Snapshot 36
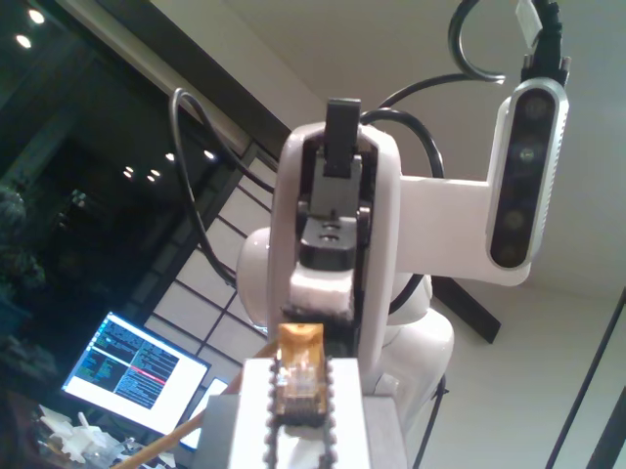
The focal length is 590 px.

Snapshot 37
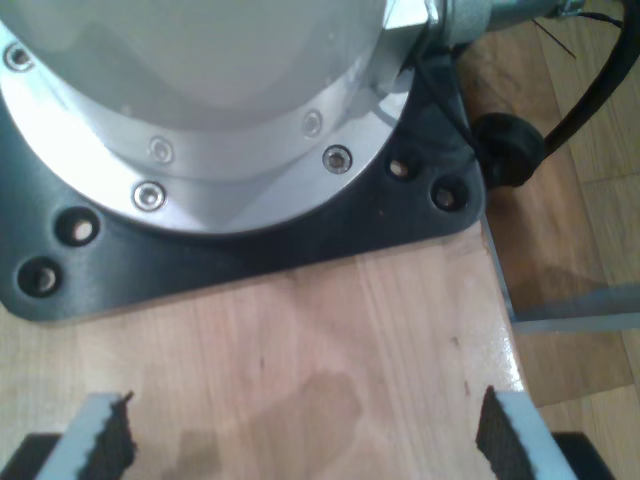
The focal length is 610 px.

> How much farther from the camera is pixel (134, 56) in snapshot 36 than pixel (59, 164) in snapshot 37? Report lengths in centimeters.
245 centimeters.
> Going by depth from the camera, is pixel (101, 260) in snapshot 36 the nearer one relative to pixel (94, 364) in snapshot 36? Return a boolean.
False
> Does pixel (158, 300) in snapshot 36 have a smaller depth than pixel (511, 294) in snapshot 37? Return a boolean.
False
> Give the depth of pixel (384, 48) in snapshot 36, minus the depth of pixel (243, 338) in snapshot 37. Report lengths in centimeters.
215 centimeters.
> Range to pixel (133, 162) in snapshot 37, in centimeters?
13 centimeters.
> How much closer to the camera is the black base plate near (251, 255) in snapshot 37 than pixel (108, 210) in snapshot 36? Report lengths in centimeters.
254 centimeters.
